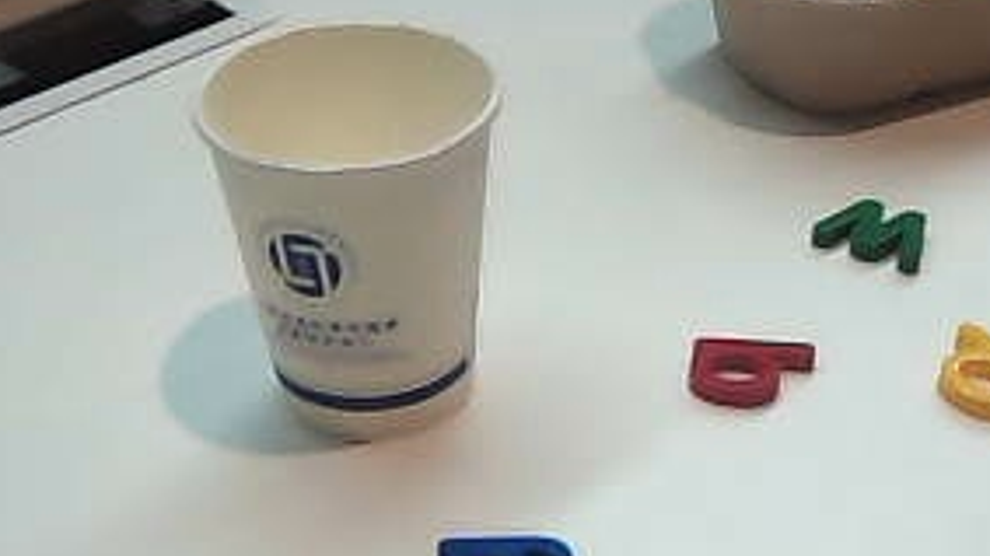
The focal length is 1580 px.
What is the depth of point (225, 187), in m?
0.367
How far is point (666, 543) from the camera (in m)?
0.372
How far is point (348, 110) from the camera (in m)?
0.408
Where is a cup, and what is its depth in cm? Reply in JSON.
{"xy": [344, 134], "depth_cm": 41.1}
